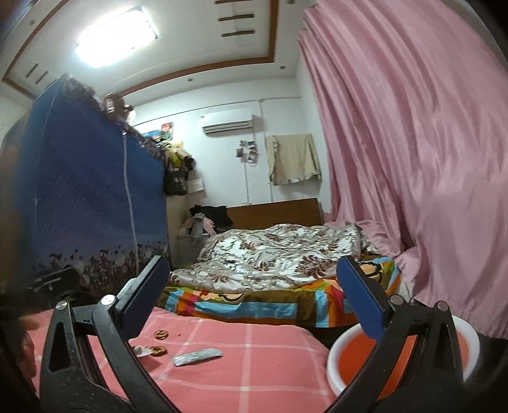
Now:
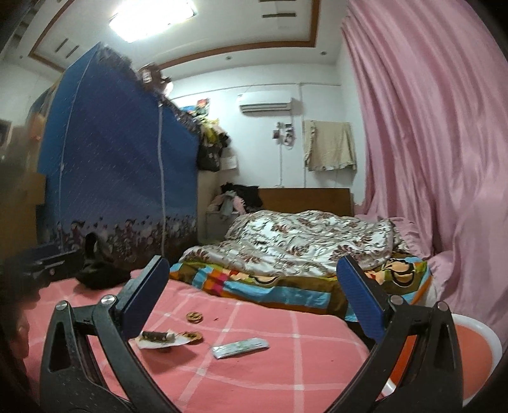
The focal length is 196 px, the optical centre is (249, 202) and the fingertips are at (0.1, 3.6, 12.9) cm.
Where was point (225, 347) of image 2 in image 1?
[183, 357]
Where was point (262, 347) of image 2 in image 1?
[215, 356]
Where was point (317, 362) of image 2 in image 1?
[265, 367]
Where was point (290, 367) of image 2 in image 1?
[239, 371]
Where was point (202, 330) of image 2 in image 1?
[167, 345]
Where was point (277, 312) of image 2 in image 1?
[235, 325]
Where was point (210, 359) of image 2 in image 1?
[170, 366]
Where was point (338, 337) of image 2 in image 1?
[291, 344]
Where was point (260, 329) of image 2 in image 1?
[217, 341]
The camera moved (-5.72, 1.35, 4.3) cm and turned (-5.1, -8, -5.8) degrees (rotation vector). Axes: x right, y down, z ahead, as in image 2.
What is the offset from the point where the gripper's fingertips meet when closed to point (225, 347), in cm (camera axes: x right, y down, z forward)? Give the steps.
In image 1: (183, 357)
Lens distortion: too large to triangulate
Depth by eye ≈ 19.6 cm
Right of the camera ≈ -3.1 cm
Down from the camera ≈ 18.5 cm
From the fingertips = (right, down, depth) − fingertips = (-3.1, 18.5, 19.6) − (0.1, 3.6, 12.9) = (-3.2, 14.9, 6.7) cm
Would the fingertips close on that exact spot? no
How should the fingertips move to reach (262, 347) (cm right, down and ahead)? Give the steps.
In image 1: (215, 356)
Lens distortion: too large to triangulate
Depth by eye ≈ 20.5 cm
Right of the camera ≈ 1.6 cm
Down from the camera ≈ 19.2 cm
From the fingertips = (right, down, depth) − fingertips = (1.6, 19.2, 20.5) − (0.1, 3.6, 12.9) = (1.5, 15.6, 7.6) cm
Would the fingertips close on that exact spot? no
